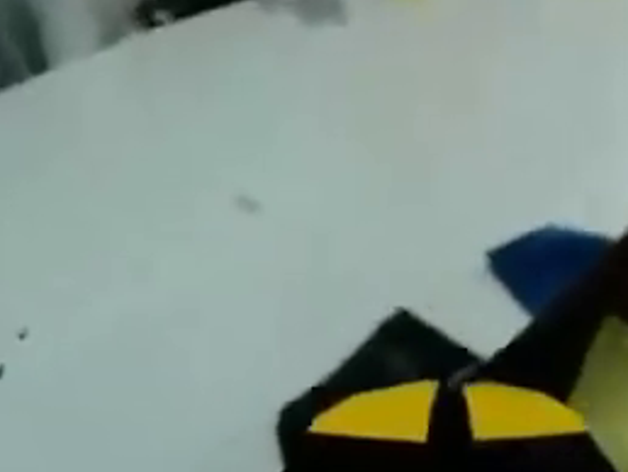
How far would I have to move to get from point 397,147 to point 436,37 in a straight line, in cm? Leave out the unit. 31.0
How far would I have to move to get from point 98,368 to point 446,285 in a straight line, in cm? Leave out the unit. 22.6
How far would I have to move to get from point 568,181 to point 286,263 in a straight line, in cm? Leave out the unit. 23.3
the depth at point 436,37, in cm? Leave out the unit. 67.5
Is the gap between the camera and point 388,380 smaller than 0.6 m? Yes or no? Yes.
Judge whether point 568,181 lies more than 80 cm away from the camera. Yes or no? No.
